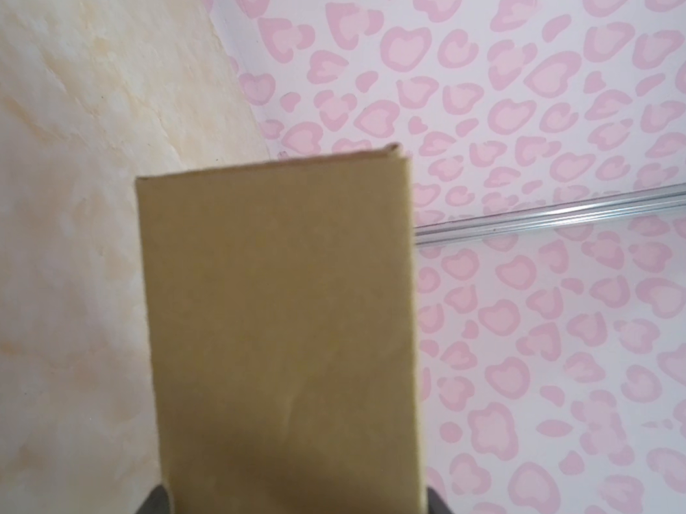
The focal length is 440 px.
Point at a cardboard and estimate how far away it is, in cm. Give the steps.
Location: (275, 244)
Opposite edges: (158, 421), (416, 399)
Size in pixels = √((416 − 158)² + (421 − 399)²) = 259 px
Real size ≈ 5.0 cm
Distance from the camera = focal length × real size / size in pixels = 440 × 5.0 / 259 = 8.5 cm
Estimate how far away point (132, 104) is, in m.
0.385
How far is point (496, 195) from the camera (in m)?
0.871
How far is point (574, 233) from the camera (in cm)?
87.6
